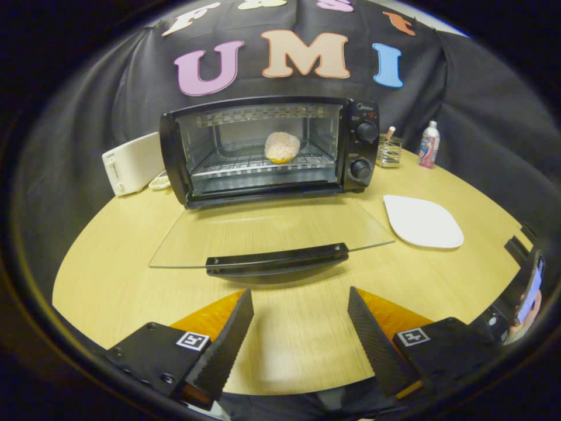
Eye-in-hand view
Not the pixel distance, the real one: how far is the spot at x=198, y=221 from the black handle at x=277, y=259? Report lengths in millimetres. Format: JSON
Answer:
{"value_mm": 192}
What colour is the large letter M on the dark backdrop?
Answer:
The letter M is peach-orange.
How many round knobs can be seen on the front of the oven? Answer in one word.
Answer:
Two
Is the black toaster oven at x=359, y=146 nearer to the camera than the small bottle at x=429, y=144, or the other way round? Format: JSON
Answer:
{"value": "black toaster oven"}
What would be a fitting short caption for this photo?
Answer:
Gripper facing an open toaster oven
